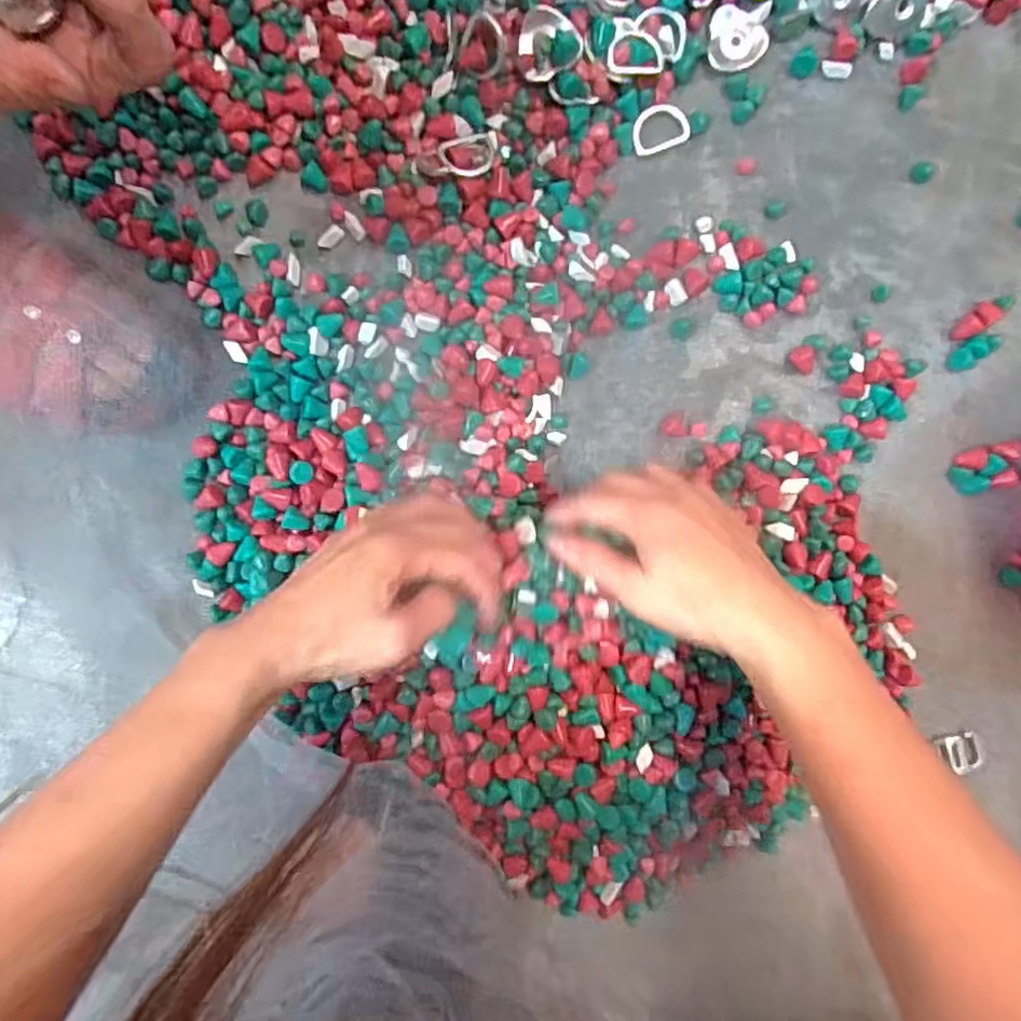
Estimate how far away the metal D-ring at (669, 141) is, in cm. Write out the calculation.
Edges: (631, 131), (691, 131)
Physical span ≈ 3.6 cm
Apparent span = 691 - 631 = 60 px
Focal length ≈ 690 px
Depth = focal length · physical span / apparent span = 690 · 3.6 / 60 = 41.4 cm
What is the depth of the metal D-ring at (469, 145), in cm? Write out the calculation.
Edges: (435, 153), (498, 153)
Physical span ≈ 3.7 cm
Apparent span = 498 - 435 = 63 px
Depth = focal length · physical span / apparent span = 690 · 3.7 / 63 = 40.5 cm
